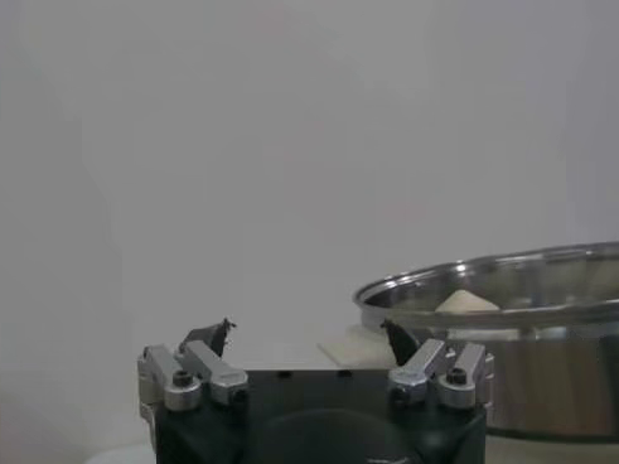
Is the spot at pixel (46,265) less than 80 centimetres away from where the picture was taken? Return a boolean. true
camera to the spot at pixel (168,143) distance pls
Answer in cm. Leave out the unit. 62.7
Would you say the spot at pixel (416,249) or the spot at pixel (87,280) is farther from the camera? spot at pixel (416,249)
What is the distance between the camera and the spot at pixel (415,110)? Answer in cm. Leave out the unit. 71.2
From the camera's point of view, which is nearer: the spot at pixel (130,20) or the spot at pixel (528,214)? spot at pixel (130,20)
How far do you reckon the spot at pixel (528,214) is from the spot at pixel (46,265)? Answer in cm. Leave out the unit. 79.9
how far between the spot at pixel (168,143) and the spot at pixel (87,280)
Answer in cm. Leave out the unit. 24.1
